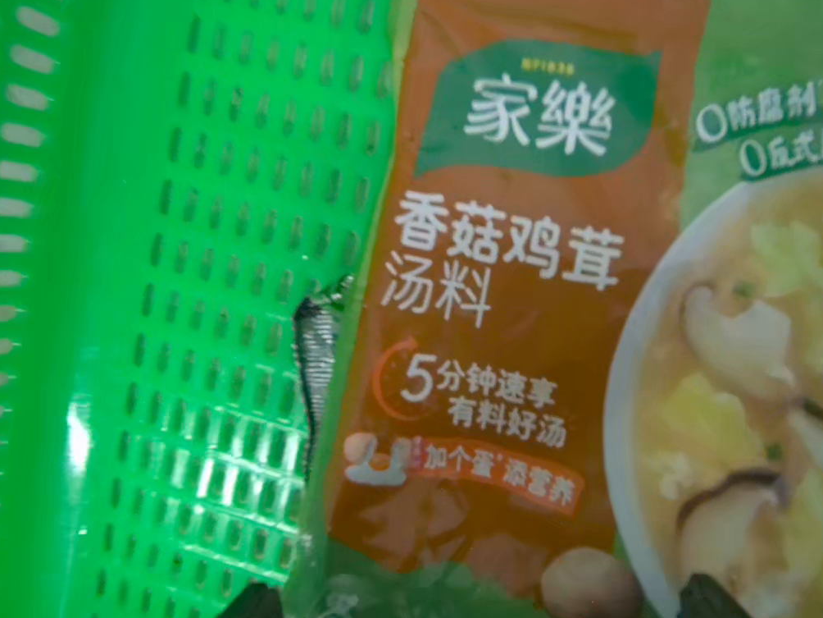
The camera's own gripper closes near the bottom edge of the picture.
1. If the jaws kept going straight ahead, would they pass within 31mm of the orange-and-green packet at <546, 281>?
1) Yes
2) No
2
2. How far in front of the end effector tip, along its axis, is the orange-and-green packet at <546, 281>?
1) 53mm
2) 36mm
2
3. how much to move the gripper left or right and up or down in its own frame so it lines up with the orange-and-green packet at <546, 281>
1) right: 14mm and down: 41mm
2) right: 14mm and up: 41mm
2
